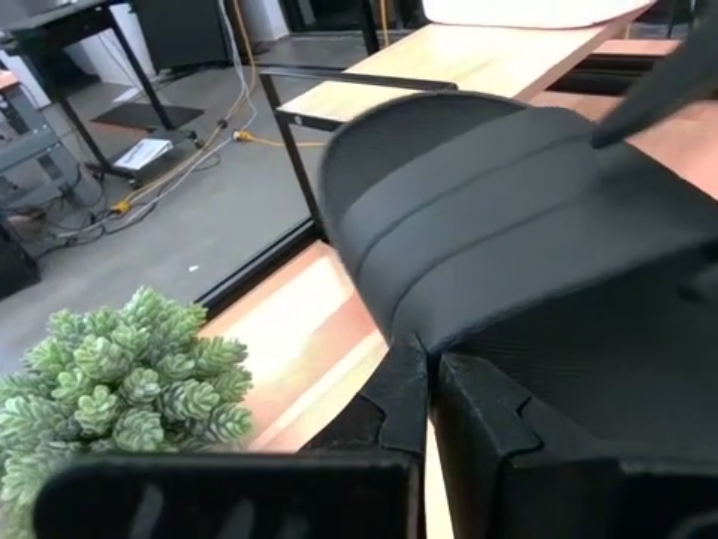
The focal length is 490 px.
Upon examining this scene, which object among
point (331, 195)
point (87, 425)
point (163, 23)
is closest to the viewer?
point (331, 195)

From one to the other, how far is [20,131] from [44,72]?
0.37m

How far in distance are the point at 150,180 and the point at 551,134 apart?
3.30 m

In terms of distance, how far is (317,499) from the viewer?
1.35 inches

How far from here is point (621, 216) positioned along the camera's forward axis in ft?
0.35

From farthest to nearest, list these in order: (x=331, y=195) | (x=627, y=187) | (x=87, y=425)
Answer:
1. (x=87, y=425)
2. (x=331, y=195)
3. (x=627, y=187)

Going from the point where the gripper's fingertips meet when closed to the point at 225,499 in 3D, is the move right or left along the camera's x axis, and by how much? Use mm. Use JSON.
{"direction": "left", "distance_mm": 22}

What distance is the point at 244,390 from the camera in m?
0.27

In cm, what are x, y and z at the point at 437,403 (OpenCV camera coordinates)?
(1.3, 2.1, 7.7)

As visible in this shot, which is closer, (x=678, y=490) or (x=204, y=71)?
(x=678, y=490)

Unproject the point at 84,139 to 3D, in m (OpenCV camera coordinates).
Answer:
(-1.717, -0.810, 3.054)

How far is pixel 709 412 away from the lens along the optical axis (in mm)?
112

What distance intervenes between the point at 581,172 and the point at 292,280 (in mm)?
379

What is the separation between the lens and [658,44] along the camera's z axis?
2.181ft

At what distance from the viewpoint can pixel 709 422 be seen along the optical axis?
111 millimetres

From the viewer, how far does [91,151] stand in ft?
10.13

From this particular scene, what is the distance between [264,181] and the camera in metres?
2.73

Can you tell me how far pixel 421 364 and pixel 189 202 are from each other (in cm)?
286.8

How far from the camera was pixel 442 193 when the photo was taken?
0.411 feet

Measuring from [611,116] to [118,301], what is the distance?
2344 millimetres

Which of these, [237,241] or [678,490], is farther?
[237,241]

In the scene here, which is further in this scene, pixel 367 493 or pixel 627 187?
pixel 627 187

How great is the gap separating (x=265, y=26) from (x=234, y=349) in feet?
18.66

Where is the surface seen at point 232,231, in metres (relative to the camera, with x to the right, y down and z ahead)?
(-0.618, -0.187, 2.390)

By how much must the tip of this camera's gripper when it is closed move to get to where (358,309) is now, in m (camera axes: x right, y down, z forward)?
(-0.013, 0.014, 0.312)

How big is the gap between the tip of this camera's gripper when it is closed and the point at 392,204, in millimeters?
43

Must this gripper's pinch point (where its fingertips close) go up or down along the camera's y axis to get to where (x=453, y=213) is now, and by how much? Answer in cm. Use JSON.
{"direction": "up", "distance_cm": 3.4}
